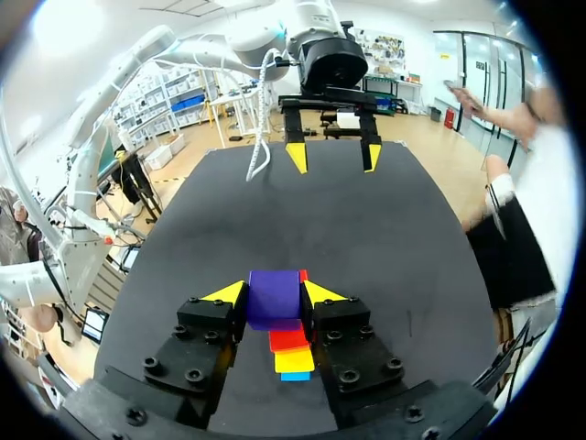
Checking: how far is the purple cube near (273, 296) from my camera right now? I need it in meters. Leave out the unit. 0.096
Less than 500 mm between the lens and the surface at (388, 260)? Yes
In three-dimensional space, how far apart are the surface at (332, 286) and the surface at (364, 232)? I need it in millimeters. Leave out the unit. 114
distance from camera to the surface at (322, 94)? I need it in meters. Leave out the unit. 0.218
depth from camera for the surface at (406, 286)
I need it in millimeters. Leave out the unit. 221
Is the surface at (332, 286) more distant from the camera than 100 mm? Yes
